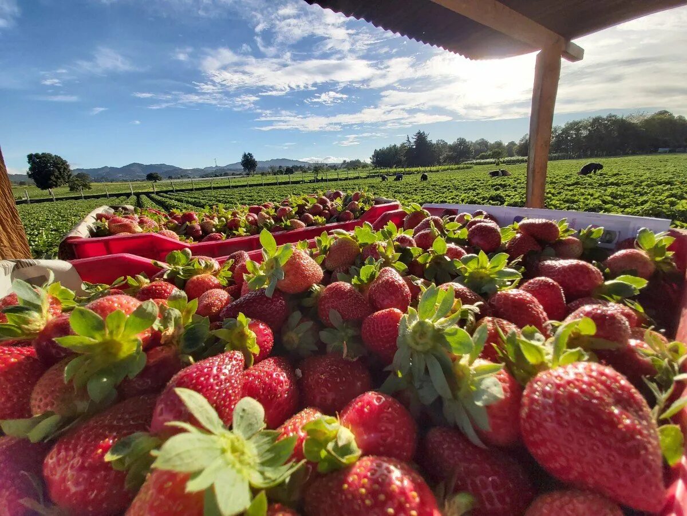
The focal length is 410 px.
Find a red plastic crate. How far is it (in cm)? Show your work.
Position in the image: (202, 247)
Endpoints: (59, 253), (398, 209)
Apparent span = √((398 − 59)² + (253 − 209)²) = 342 px
Physical span ≈ 50.0 cm
Distance from the camera = focal length × physical span ÷ apparent span = 410 × 50.0 ÷ 342 = 59.9 cm
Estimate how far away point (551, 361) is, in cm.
24.4
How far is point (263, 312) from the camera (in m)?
0.30
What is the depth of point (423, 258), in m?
0.37
